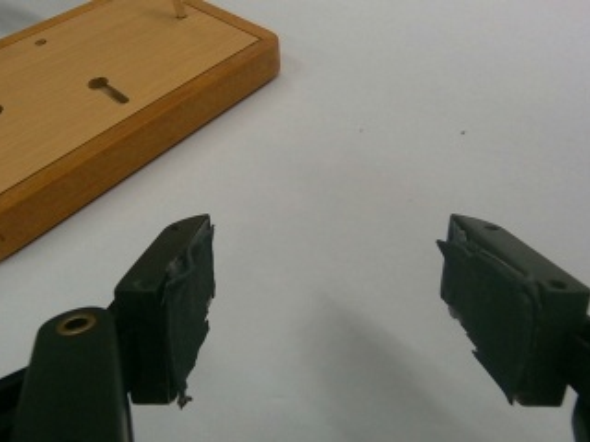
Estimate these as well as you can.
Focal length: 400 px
**Give the 3D distance separating the surface at (177, 58) and the surface at (441, 383). [cm] Just the number.**
18.5

**What depth would a depth sensor at the camera report for the surface at (177, 201)? [cm] Just the number.**
17.4

**What's the depth to the surface at (441, 383)? [cm] Just the number.**
12.7

